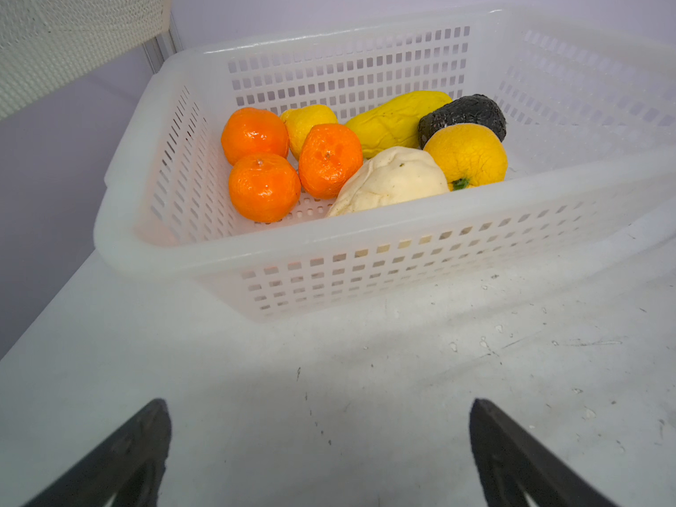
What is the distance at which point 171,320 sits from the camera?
0.688ft

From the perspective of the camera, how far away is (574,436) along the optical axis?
15.7 cm

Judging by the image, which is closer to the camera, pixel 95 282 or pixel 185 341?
pixel 185 341

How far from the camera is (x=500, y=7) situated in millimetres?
320

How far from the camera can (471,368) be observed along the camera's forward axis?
7.08 inches

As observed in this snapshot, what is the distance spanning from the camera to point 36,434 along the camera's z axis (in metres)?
0.17

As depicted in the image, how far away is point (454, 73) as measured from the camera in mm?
343

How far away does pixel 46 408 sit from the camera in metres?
0.17

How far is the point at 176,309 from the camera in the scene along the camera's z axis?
0.22 m

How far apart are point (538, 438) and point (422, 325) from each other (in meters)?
0.08

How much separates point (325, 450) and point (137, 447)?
4.08 inches

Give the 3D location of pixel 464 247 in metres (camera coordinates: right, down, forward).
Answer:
(0.073, -0.004, 0.178)

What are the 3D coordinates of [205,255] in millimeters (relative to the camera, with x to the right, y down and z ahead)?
(-54, 1, 119)

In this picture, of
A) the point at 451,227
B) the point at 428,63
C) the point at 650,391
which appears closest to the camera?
the point at 451,227

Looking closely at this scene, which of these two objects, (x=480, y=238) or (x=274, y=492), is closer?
(x=274, y=492)

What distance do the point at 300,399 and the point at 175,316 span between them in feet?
0.36

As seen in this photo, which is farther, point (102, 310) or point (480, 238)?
point (102, 310)

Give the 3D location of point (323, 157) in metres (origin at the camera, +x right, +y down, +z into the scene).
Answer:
(-0.012, -0.074, 0.243)

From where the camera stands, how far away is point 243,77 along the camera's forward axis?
28.3cm

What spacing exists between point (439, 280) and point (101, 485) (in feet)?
0.66

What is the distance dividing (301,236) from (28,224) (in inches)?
9.74

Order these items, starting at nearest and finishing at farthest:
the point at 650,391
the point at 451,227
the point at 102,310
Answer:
the point at 451,227 < the point at 650,391 < the point at 102,310

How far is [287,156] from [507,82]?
248 millimetres
